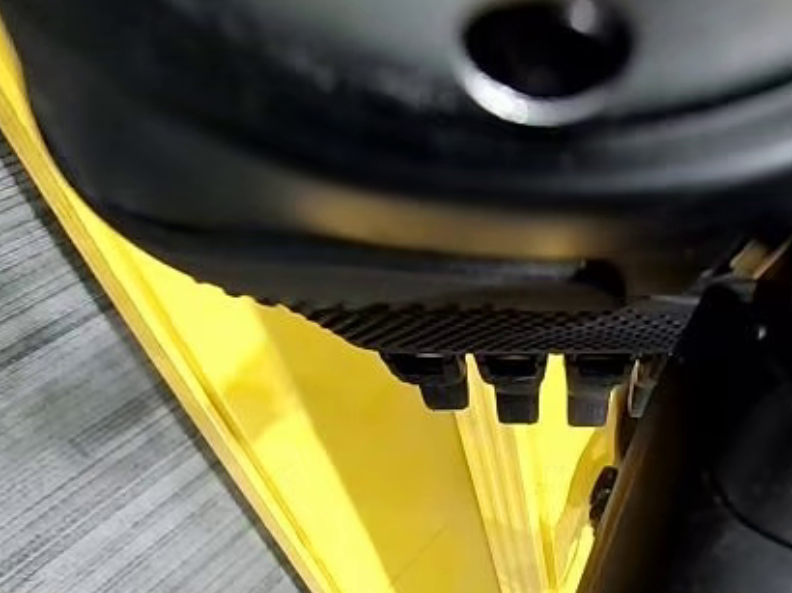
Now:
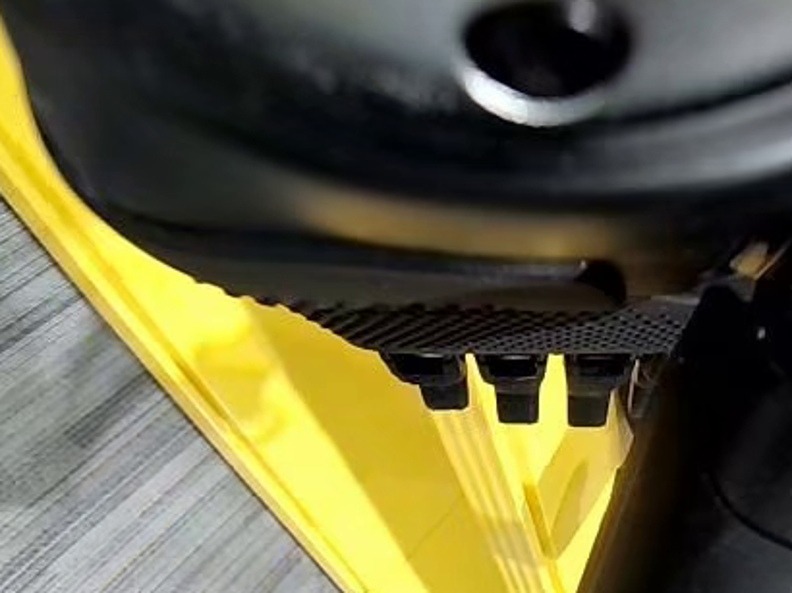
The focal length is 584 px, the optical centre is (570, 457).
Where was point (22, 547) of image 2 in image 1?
[13, 551]
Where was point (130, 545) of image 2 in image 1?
[118, 555]
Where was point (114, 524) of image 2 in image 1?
[106, 533]
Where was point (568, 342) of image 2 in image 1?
on the gripper
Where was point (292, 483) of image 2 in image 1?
[291, 502]
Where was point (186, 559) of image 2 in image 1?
[171, 572]
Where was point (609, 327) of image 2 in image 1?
on the gripper
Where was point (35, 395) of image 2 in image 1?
[46, 402]
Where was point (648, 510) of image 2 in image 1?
on the gripper
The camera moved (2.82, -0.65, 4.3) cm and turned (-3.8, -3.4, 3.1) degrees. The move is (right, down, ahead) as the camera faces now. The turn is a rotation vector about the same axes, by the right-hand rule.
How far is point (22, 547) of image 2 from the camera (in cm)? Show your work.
In image 1: (13, 551)
Lens distortion: small
With the camera's turn undone = (13, 551) rotated by (3.8, 3.4, -3.1) degrees = (85, 535)
Parallax in x = 85 - 22 = 63 px
Pixels from centre = 85 - 570 = -485 px
Depth = (focal length · move right - pixels from centre · move ahead) / parallax = (584 · 2.82 - (-485) · 4.3) / 63 = (1646.88 - (-2085.5)) / 63 = 3732.38 / 63 = 59.2 cm
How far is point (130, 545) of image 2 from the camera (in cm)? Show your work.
In image 1: (118, 555)
Lens distortion: small
With the camera's turn undone = (118, 555) rotated by (3.8, 3.4, -3.1) degrees = (180, 534)
Parallax in x = 180 - 130 = 50 px
Pixels from centre = 180 - 570 = -390 px
Depth = (focal length · move right - pixels from centre · move ahead) / parallax = (584 · 2.82 - (-390) · 4.3) / 50 = (1646.88 - (-1677)) / 50 = 3323.88 / 50 = 66.5 cm
